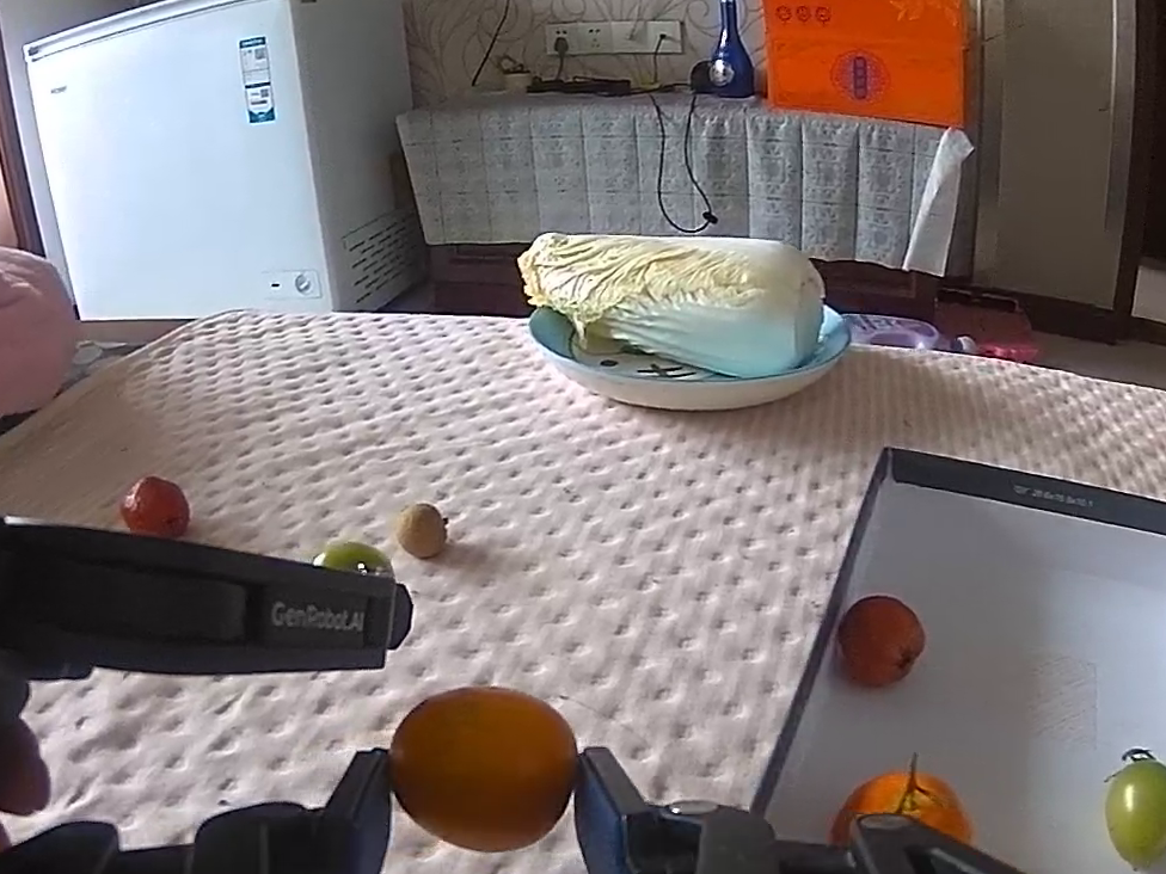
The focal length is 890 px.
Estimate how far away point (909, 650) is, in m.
0.275
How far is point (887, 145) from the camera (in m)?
1.430
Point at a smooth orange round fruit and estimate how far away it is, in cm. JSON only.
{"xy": [478, 761], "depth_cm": 12.5}
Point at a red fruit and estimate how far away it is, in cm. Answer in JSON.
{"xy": [877, 636], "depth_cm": 27.7}
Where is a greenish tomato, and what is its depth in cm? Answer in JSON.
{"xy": [1142, 793], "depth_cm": 19.8}
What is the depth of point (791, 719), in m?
0.232
